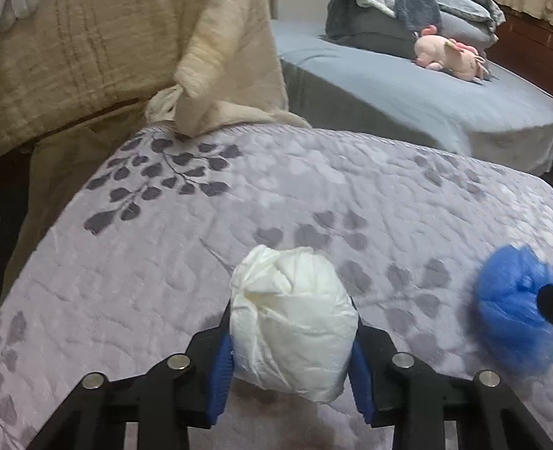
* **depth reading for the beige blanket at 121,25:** 26.1 cm
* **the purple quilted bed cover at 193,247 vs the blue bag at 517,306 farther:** the purple quilted bed cover
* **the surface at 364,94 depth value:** 63.1 cm
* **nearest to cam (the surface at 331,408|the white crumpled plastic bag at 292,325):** the white crumpled plastic bag at 292,325
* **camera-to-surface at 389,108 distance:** 57.7 cm
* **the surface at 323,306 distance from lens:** 9.3 cm
